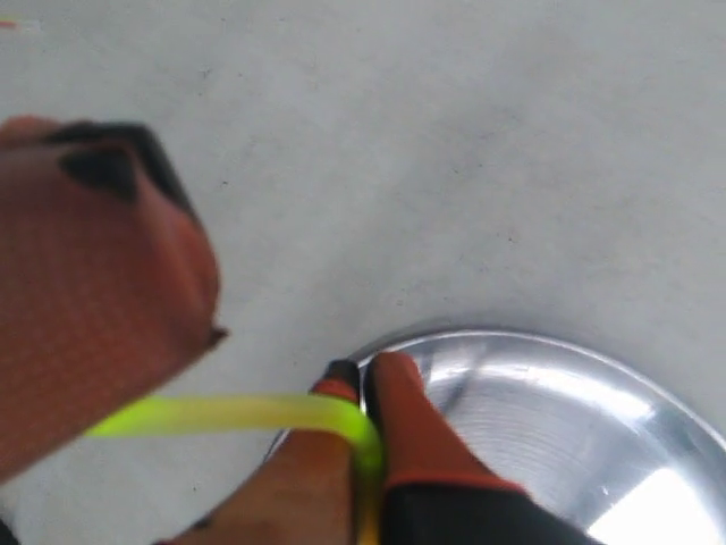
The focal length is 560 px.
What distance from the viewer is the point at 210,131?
36.9cm

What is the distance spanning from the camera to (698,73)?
11.96 inches

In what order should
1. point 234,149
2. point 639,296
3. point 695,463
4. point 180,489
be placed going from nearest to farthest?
point 695,463
point 639,296
point 180,489
point 234,149

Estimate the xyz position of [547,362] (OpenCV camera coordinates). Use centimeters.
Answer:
(9.2, 5.6, 27.8)

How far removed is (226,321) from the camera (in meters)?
0.334

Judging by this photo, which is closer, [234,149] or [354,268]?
[354,268]

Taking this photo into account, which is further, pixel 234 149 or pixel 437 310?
pixel 234 149

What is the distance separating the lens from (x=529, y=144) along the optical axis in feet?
1.036

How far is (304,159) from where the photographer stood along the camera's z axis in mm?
347

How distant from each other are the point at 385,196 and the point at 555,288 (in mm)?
107

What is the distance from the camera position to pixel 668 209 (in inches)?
11.43

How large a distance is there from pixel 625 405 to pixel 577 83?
0.574 ft

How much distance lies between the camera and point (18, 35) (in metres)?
0.432

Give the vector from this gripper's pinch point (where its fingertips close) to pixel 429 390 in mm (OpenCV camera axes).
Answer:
(34, 40, 172)

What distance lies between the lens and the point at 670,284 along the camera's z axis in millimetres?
282

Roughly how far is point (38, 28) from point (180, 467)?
13.47 inches

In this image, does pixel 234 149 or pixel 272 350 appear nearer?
pixel 272 350

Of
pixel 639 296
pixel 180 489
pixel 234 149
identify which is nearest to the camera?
pixel 639 296

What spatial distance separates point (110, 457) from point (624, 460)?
0.279 meters

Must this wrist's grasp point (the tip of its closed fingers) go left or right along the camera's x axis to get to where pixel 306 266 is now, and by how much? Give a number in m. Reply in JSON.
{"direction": "left", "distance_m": 0.034}

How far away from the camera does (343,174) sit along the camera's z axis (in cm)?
33.9

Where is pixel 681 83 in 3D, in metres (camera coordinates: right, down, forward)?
(0.173, -0.089, 0.305)

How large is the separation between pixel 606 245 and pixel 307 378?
17.5 centimetres

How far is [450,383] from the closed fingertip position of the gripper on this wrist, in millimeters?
178

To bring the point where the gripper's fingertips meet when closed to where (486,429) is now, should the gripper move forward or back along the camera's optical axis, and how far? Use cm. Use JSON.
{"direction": "forward", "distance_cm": 16.1}

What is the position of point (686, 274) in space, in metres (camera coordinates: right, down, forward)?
(0.162, 0.012, 0.281)

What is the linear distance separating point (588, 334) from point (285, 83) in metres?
0.237
